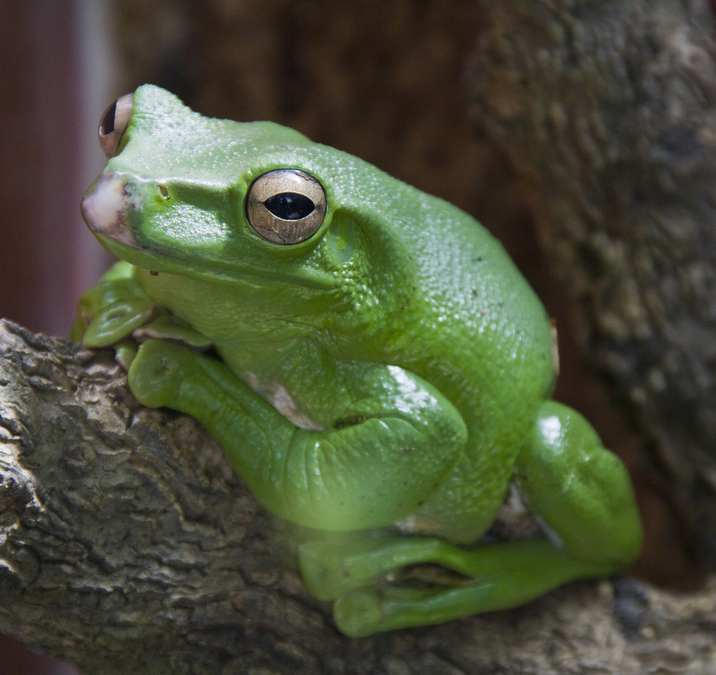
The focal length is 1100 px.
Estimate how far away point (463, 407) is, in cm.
14.4
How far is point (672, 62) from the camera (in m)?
0.19
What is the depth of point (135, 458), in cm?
13.4
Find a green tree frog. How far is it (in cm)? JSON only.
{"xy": [348, 364], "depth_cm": 14.0}
